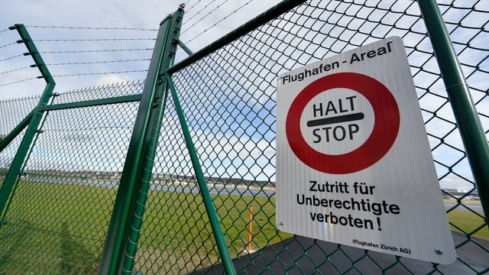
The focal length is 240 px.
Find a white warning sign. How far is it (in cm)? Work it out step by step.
Position in the image: (359, 156)
Opposite edges: (324, 59), (394, 253)
Apparent size = √((394 - 324)² + (253 - 59)²) = 206 px
Physical size ≈ 69.7 cm
Depth = focal length × physical size / apparent size = 240 × 69.7 / 206 = 81.2 cm
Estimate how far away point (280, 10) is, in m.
1.223
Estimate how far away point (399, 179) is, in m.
0.759
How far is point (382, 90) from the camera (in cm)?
82.5
